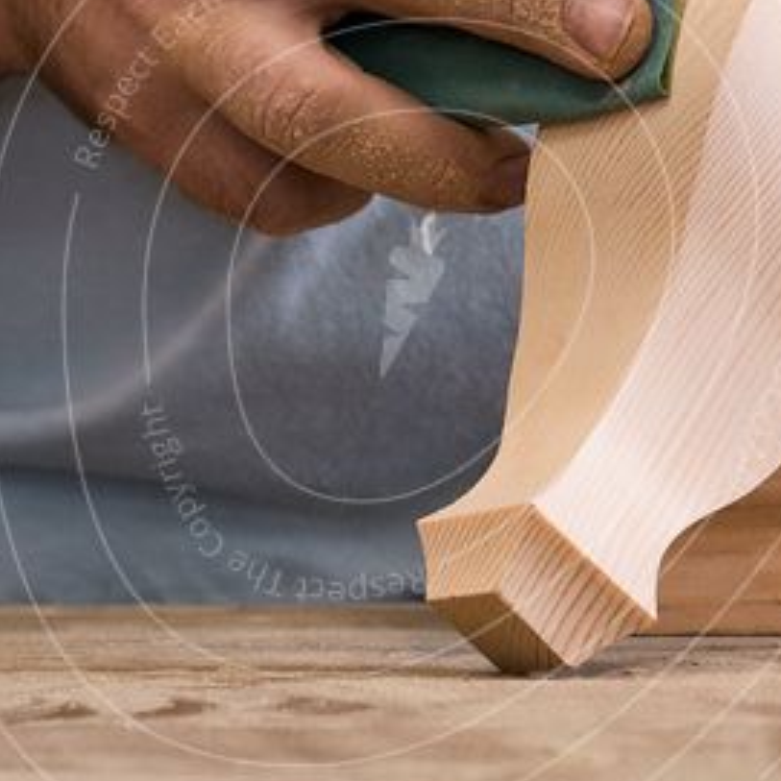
1. Estimate depth: the curved wooden workpiece @ [684, 306]. A rough figure will do.
The curved wooden workpiece @ [684, 306] sits about 35in away.
